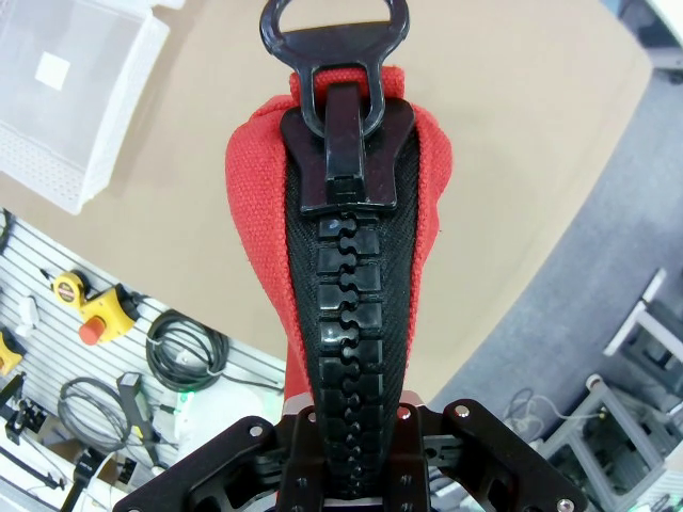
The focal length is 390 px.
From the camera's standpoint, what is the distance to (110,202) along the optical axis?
39.6 cm

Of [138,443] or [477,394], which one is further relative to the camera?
[477,394]

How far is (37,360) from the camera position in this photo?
653mm

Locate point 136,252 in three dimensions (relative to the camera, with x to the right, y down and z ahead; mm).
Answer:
(-247, -14, 421)

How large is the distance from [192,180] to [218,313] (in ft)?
0.533

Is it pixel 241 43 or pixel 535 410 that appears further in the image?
pixel 535 410

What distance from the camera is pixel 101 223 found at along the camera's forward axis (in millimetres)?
405

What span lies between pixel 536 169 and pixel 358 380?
0.404 meters

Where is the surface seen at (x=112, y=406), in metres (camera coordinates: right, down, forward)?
(-0.490, 0.306, 0.690)

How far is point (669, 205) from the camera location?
4.342 ft

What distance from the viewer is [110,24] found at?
31.1 cm

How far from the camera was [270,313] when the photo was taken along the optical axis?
45.5 centimetres

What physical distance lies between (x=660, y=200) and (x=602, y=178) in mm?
398

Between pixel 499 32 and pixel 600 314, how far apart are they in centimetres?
167.7

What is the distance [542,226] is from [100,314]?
655mm

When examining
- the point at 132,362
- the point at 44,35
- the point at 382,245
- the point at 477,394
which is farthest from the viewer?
the point at 477,394

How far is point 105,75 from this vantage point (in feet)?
1.100

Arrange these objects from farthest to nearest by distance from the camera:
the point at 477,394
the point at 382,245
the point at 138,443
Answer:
the point at 477,394, the point at 138,443, the point at 382,245

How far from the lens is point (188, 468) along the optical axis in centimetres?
8.1

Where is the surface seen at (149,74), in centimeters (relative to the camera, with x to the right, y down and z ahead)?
(-20.3, -20.1, 34.1)

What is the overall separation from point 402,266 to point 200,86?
0.364m

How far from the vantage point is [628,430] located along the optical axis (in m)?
1.407
